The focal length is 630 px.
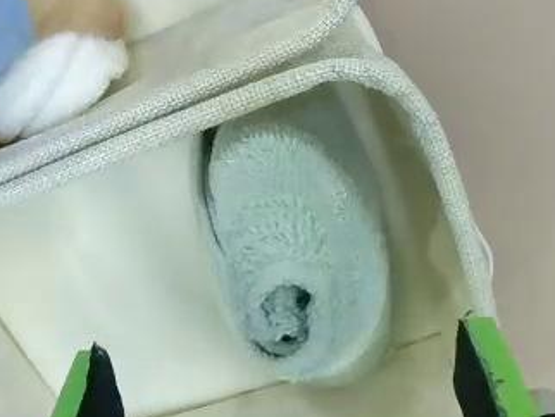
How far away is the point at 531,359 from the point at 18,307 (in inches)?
13.22

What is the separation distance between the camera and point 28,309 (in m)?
0.36

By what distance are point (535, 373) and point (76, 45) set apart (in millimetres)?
353

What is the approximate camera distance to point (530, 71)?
311 mm

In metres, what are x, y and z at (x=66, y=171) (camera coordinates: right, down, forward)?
(-0.065, -0.011, 0.184)

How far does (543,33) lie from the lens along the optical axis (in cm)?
30.2

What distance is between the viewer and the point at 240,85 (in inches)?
6.98

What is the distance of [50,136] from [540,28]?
0.25 m

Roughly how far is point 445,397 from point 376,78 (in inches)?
8.55

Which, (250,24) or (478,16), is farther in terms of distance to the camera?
(478,16)

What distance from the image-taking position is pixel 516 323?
378mm

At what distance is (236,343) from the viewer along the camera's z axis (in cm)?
37.7

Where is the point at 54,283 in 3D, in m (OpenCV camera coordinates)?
(-0.133, 0.046, 0.357)

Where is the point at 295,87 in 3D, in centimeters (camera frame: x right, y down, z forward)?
(0.5, -3.4, 17.5)

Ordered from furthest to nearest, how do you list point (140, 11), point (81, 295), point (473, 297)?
point (81, 295)
point (140, 11)
point (473, 297)

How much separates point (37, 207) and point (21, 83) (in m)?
0.14

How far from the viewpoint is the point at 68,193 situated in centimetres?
33.4

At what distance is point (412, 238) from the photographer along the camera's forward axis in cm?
34.5

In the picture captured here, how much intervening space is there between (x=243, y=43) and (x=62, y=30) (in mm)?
82

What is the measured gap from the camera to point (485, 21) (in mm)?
300

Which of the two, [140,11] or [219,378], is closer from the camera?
[140,11]

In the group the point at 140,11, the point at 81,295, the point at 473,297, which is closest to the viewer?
the point at 473,297
